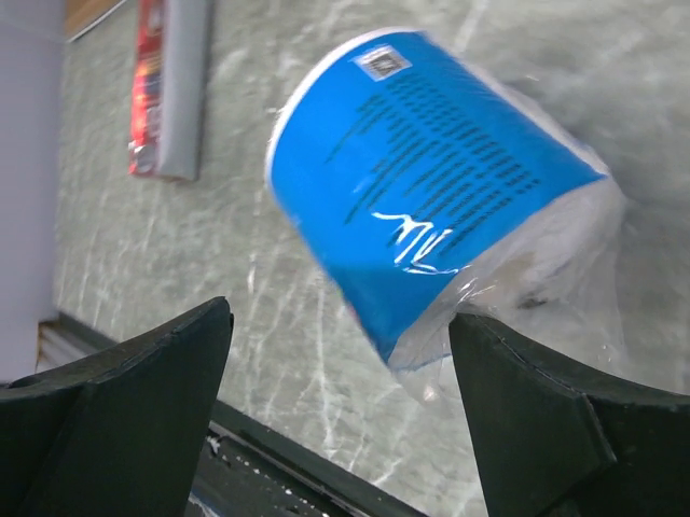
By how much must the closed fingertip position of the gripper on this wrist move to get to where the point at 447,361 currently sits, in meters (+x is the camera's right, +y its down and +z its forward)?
(0.060, 0.042, 0.094)

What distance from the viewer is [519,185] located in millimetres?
121

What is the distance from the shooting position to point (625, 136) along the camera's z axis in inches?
7.44

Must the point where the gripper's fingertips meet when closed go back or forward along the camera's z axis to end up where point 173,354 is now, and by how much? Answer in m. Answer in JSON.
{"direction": "back", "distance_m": 0.047}

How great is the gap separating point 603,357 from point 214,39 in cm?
40.2

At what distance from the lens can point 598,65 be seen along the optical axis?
196 mm

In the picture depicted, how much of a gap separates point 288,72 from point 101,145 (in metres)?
0.360

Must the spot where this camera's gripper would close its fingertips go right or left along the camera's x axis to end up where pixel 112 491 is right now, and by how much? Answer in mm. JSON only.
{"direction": "left", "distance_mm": 40}

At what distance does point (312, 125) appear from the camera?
0.495 ft

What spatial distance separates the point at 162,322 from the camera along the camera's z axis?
0.451m

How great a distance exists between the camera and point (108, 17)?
1.778 ft

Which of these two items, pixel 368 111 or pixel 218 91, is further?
pixel 218 91

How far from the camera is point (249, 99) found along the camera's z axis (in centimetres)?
35.9

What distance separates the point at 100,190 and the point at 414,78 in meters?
0.543

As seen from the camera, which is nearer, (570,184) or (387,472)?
(570,184)

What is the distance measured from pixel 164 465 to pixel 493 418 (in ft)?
0.256

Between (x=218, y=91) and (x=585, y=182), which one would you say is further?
(x=218, y=91)

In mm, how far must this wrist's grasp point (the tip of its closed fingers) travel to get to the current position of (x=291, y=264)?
180

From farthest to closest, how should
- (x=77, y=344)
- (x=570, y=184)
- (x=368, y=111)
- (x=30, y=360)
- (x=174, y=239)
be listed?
(x=30, y=360)
(x=77, y=344)
(x=174, y=239)
(x=368, y=111)
(x=570, y=184)

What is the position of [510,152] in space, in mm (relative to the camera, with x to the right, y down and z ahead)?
(47, -31, 127)

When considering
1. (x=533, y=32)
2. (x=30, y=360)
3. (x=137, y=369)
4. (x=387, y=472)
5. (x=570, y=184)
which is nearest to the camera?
(x=137, y=369)

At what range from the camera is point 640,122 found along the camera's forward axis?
0.609 ft

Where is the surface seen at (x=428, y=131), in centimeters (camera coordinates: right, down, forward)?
(2.4, -3.9, 13.4)

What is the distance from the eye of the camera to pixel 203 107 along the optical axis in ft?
1.320

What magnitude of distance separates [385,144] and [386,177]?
11 mm

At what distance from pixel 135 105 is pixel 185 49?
7.4 cm

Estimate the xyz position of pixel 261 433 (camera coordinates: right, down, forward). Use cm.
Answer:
(-7.6, 14.8, 35.1)
